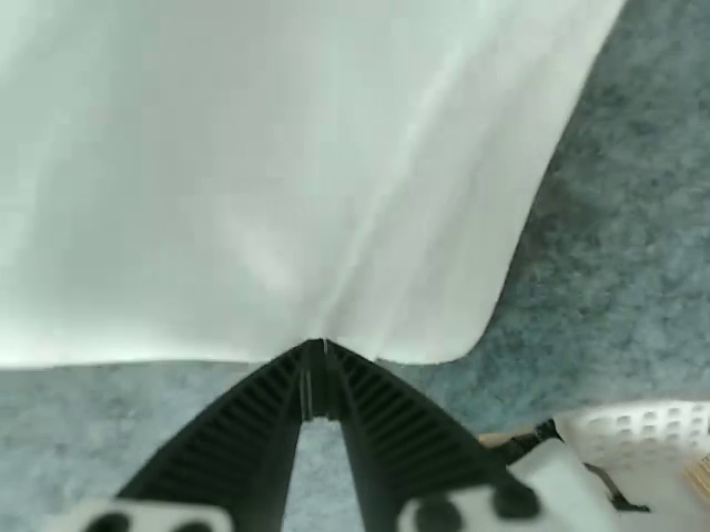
Looking through the camera, the point at (16, 197) is about 0.09 m away.
Measured from the camera, the point at (678, 388) is 0.16 m away.
As for the point at (652, 379) and the point at (254, 318), the farther away is the point at (652, 379).
The distance separating the point at (528, 275) and the point at (39, 237) is roughly 0.11 m.
